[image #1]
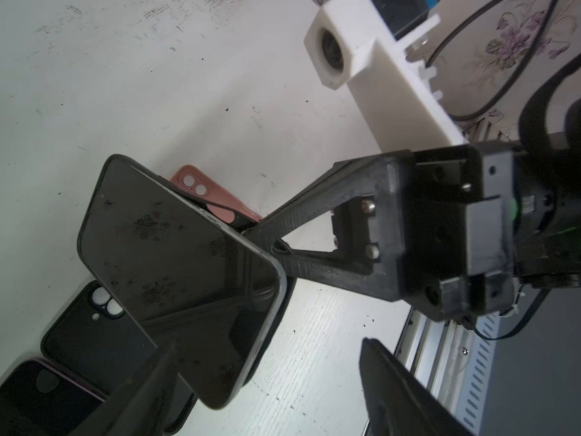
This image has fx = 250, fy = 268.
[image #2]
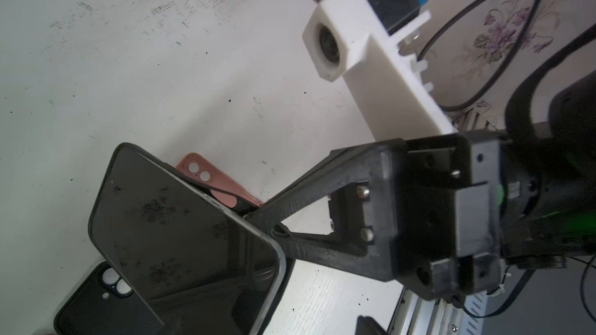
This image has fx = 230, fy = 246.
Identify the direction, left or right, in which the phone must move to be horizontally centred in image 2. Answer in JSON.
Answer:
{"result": "right"}
